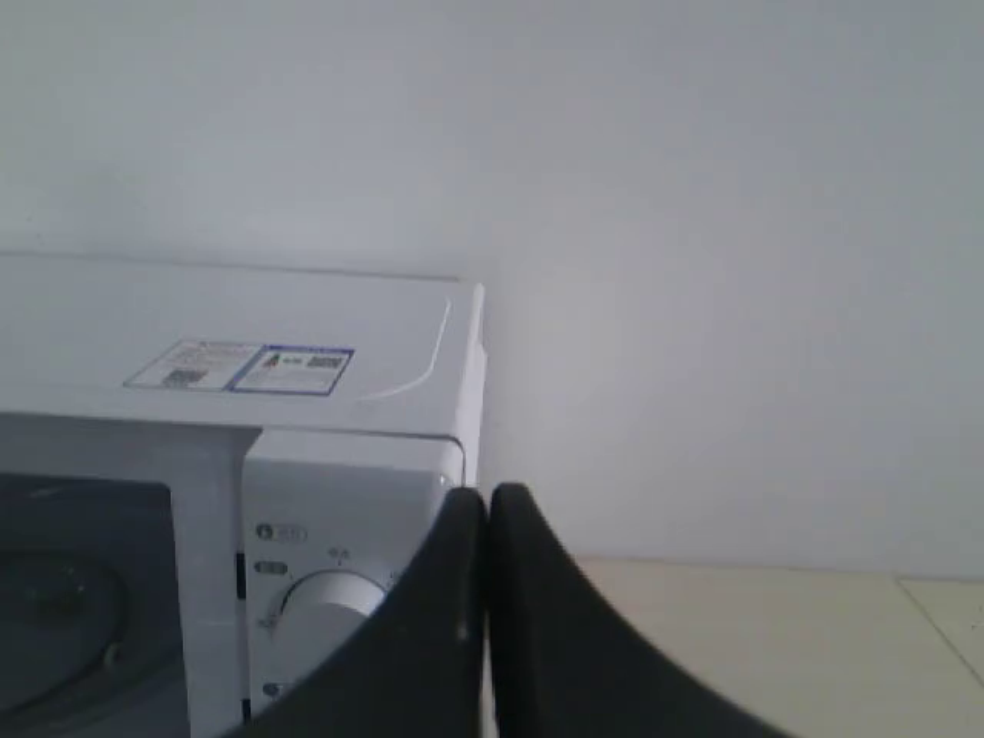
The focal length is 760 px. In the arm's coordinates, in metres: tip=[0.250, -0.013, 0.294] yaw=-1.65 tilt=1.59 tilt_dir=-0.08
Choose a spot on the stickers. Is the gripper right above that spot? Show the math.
Stickers: pixel (254, 371)
Going straight down, the gripper lands: below the image
Offset right in the image ≈ -0.105 m
Offset up in the image ≈ 0.233 m
Image right, in the arm's axes = (cos(yaw), sin(yaw)) = (cos(-1.65), sin(-1.65)) = (-0.079, -0.997)
Image up, in the arm's axes = (-sin(yaw), cos(yaw)) = (0.997, -0.079)
Move = offset right × image right + offset up × image up = -0.105 × (-0.079, -0.997) + 0.233 × (0.997, -0.079) = (0.241, 0.086) m
Target = tip + move = (0.250, -0.013) + (0.241, 0.086) = (0.491, 0.073) m
Length of the move = √(0.241² + 0.086²) = 0.256 m
Lined up (within 0.02 m)? 0.256 ≥ 0.02, so no
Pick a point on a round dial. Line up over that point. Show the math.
Round dial: pixel (332, 598)
Going straight down, the gripper lands: below the image
Offset right in the image ≈ -0.049 m
Offset up in the image ≈ 0.132 m
Image right, in the arm's axes = (cos(yaw), sin(yaw)) = (cos(-1.65), sin(-1.65)) = (-0.079, -0.997)
Image up, in the arm's axes = (-sin(yaw), cos(yaw)) = (0.997, -0.079)
Move = offset right × image right + offset up × image up = -0.049 × (-0.079, -0.997) + 0.132 × (0.997, -0.079) = (0.135, 0.038) m
Target = tip + move = (0.250, -0.013) + (0.135, 0.038) = (0.385, 0.025) m
Length of the move = √(0.135² + 0.038²) = 0.140 m
Lined up already (within 0.02 m)? 0.140 ≥ 0.02, so no
